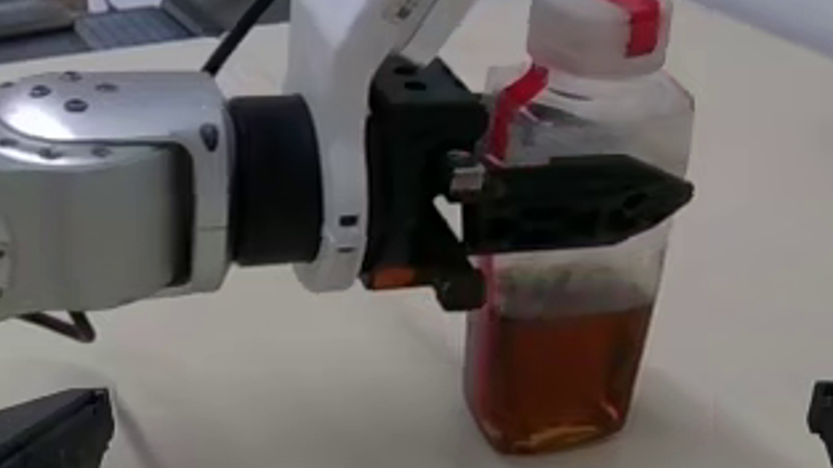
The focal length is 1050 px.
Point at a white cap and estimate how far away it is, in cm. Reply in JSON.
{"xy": [594, 27], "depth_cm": 30.6}
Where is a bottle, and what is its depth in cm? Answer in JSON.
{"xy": [560, 333], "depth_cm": 35.0}
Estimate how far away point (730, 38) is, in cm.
79.9
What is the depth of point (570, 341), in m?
0.353
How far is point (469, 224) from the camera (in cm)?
31.2
